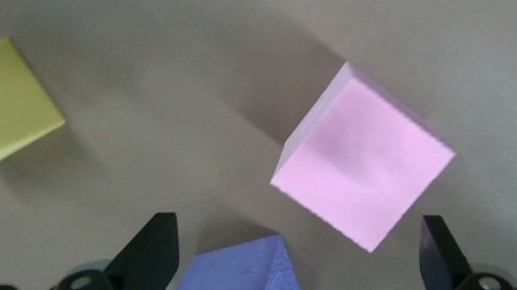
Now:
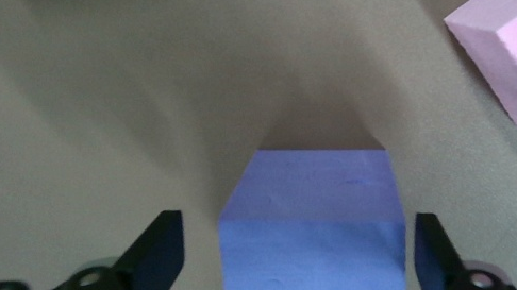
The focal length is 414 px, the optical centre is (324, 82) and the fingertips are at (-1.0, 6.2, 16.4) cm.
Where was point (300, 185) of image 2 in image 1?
[212, 282]
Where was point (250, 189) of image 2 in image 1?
out of view
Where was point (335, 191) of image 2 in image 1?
[230, 285]
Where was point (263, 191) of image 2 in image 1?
out of view
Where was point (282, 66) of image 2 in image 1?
[192, 198]
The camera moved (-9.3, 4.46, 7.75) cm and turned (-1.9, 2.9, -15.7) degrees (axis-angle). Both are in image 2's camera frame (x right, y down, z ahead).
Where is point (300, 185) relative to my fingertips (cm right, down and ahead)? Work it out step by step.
Match in image 1: (212, 282)
Lens distortion: small
Corrected for the turn = (212, 282) rotated by (1.9, -2.9, 15.7) degrees = (143, 228)
Disparity in x = 143 - 300 = -157 px
Pixels from centre = 143 - 324 = -181 px
Depth = (focal length * move right - pixels from centre * move ahead) / disparity = (414 * (-9.3) - (-181) * 7.75) / (-157) = (-3850.2 - (-1402.75)) / (-157) = -2447.45 / (-157) = 15.6 cm
Right of the camera = (x - centre x) * depth / focal length = (300 - 324) * 15.6 / 414 = -0.9 cm
Down from the camera = (y - centre y) * depth / focal length = (185 - 82) * 15.6 / 414 = 3.9 cm
From the fingertips = (right, down, depth) - fingertips = (-0.9, 3.9, 15.6) - (-1.0, 6.2, 16.4) = (0.1, -2.3, -0.8) cm
Between the fingers? no
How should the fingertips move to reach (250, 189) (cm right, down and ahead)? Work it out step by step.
Match in image 1: out of view, so can't triangulate
Depth by eye: about 14.9 cm
Right of the camera = (x - centre x) * depth / focal length = (250 - 324) * 14.9 / 414 = -2.7 cm
Down from the camera = (y - centre y) * depth / focal length = (189 - 82) * 14.9 / 414 = 3.9 cm
From the fingertips = (right, down, depth) - fingertips = (-2.7, 3.9, 14.9) - (-1.0, 6.2, 16.4) = (-1.7, -2.3, -1.5) cm
Between the fingers? no
